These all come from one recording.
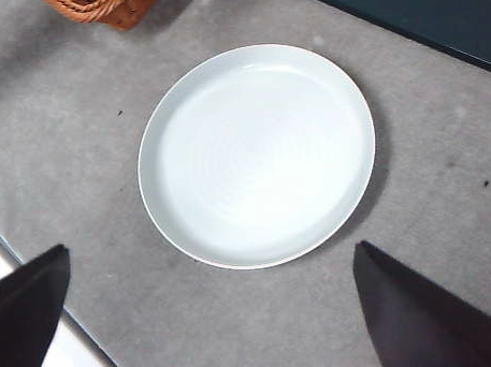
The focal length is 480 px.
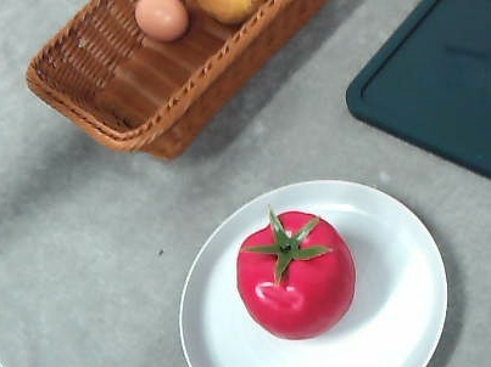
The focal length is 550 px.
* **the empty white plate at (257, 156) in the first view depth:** 38.3 cm
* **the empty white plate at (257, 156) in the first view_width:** 18.5 cm
